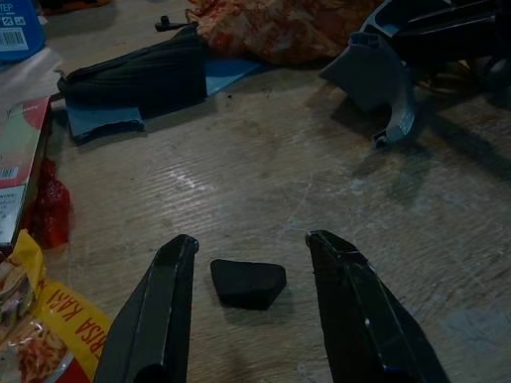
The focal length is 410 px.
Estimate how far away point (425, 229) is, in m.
0.192
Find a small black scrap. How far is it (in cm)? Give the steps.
Location: (250, 286)
Opposite edges: (214, 282), (283, 288)
Size in pixels = sqrt((283 - 214)**2 + (288 - 282)**2) = 69 px
Actual size ~ 3.0 cm
Depth = focal length * actual size / size in pixels = 410 * 3.0 / 69 = 17.8 cm
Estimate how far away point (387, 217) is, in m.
0.200
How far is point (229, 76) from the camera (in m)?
0.305
